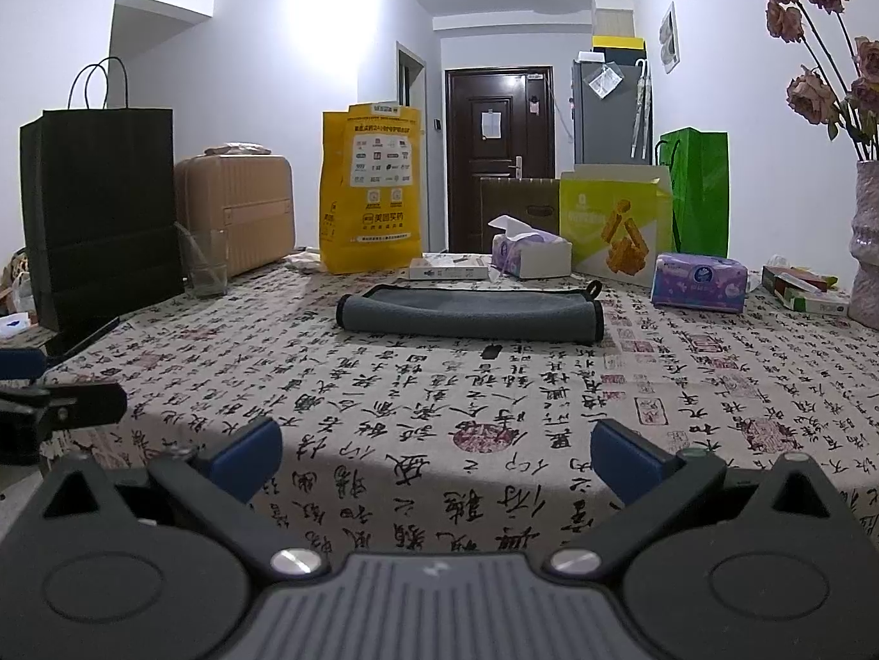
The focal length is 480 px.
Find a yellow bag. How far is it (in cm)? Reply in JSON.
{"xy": [371, 141], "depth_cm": 78.7}
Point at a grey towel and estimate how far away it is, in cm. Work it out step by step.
Position in the image: (428, 312)
Edge pixels: (336, 317), (602, 312)
Apparent size = sqrt((602 - 336)^2 + (317 - 312)^2) = 266 px
Real size: about 28.9 cm
Depth = focal length * real size / apparent size = 480 * 28.9 / 266 = 52.2 cm
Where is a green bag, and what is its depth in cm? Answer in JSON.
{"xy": [694, 155], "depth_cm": 68.3}
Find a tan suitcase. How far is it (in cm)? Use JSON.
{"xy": [236, 193], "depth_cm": 80.7}
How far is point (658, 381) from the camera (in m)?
0.381
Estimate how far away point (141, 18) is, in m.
2.703
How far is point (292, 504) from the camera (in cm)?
30.3
